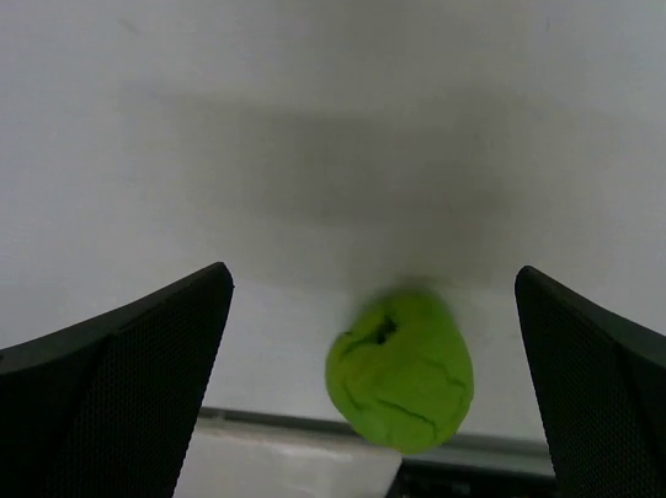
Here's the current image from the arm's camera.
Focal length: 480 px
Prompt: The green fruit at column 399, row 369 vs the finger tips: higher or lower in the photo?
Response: lower

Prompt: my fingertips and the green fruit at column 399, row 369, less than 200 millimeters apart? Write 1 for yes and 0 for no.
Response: 1

